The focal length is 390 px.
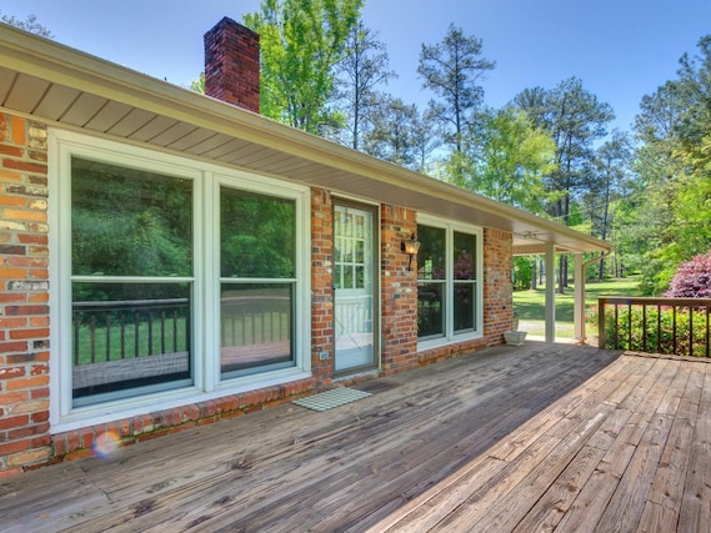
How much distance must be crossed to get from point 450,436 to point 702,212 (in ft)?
48.9

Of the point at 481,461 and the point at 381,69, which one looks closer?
the point at 481,461

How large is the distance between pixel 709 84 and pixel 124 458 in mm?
22494

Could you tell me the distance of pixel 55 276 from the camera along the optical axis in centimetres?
240

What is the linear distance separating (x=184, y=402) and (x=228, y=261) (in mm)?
1126

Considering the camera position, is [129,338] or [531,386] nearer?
[129,338]

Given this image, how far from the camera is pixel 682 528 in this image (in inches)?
69.4

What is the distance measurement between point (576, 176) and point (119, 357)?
78.6ft

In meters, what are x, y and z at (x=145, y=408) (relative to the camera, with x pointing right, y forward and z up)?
(-1.46, 2.77, -0.99)

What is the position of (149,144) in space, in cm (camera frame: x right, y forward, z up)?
(-141, 271, 84)

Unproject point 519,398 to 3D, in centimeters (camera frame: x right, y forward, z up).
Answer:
(159, 379, -128)

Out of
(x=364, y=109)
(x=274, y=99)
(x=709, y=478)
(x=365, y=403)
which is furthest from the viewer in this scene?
(x=364, y=109)

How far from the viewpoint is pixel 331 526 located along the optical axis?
1.80m

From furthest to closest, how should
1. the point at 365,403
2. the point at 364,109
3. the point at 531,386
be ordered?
the point at 364,109 → the point at 531,386 → the point at 365,403

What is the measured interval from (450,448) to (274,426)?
132 centimetres

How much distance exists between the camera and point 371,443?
272 centimetres

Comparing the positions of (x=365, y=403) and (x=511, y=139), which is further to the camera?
(x=511, y=139)

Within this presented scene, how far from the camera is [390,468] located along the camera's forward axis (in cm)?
236

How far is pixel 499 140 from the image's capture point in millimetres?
13798

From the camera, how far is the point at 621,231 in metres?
18.9

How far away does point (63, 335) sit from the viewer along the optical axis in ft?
8.04

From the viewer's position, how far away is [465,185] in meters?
14.5

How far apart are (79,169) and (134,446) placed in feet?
6.11
